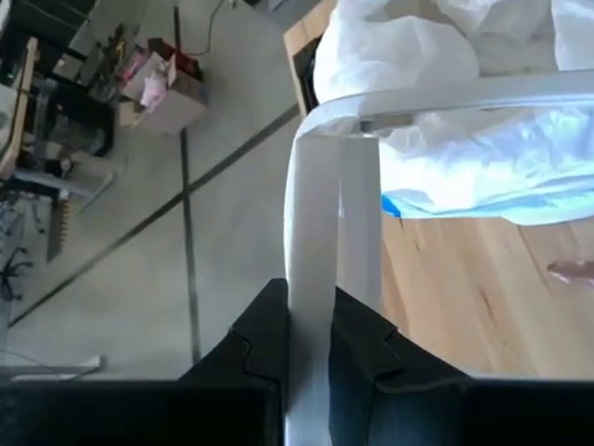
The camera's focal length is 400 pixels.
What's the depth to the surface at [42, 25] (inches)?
163 inches

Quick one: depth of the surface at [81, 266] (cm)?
344 centimeters

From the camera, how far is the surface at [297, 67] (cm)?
83 centimeters

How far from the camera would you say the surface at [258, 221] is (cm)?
207 centimeters

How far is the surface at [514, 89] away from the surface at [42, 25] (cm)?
539 centimeters

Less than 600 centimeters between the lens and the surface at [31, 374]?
yep

